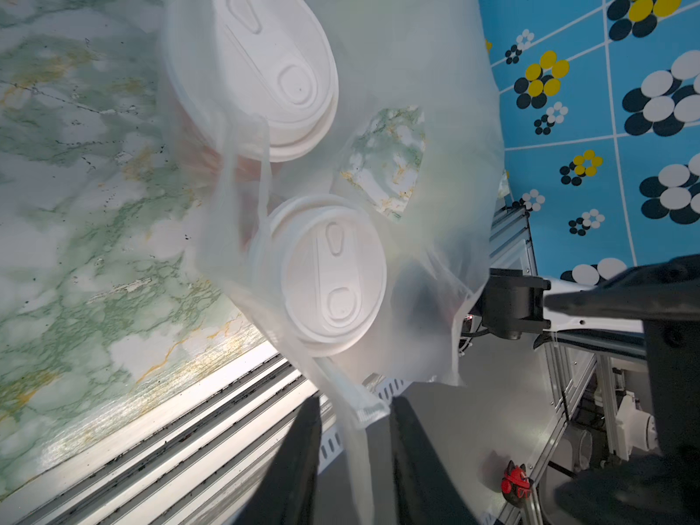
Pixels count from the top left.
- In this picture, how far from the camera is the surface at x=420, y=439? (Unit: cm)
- 7.7 centimeters
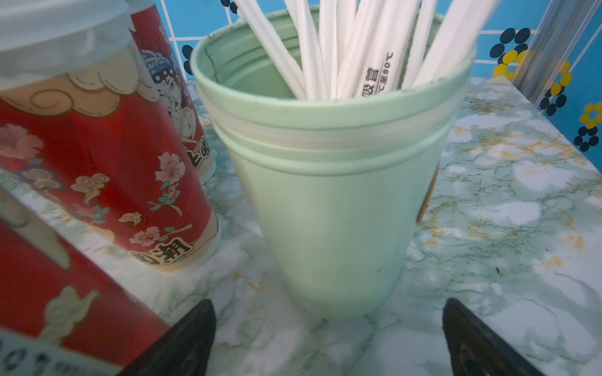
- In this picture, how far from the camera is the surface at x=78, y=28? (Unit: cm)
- 9.0 centimeters
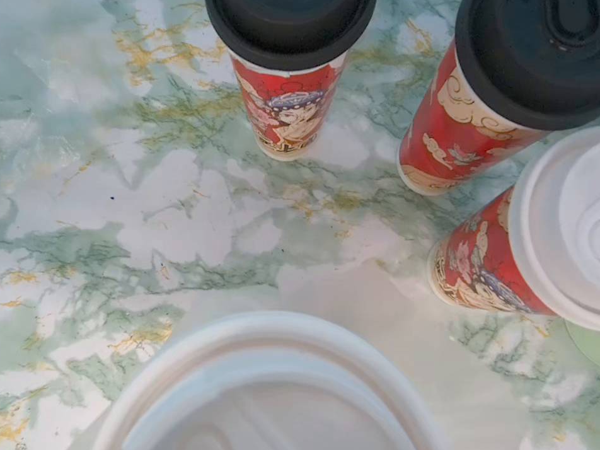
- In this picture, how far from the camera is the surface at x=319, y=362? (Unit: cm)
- 9.7 centimeters
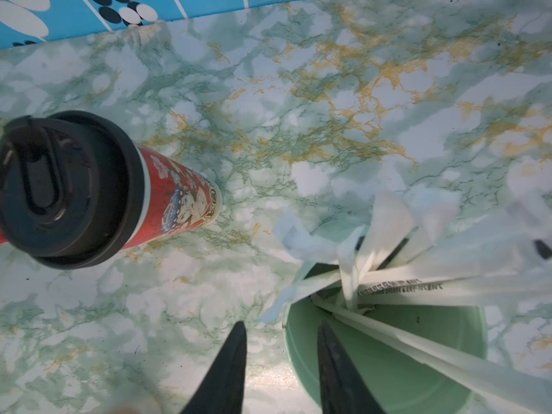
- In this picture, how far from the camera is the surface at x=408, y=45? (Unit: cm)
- 27.7 centimeters
